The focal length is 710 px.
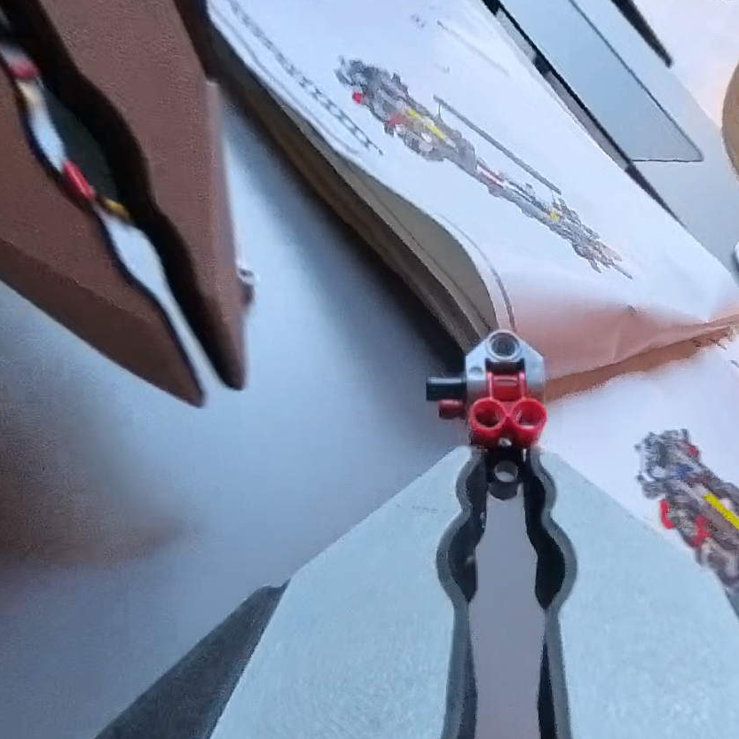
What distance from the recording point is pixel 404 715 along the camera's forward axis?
0.235ft

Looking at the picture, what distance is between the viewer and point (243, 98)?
1.097 ft

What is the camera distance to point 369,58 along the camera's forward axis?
0.377 m

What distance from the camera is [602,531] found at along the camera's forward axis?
0.100m

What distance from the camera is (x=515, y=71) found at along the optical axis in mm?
448

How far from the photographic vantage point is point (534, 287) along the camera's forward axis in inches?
10.31

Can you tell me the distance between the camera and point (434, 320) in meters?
0.287

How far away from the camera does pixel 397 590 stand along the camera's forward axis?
92 mm
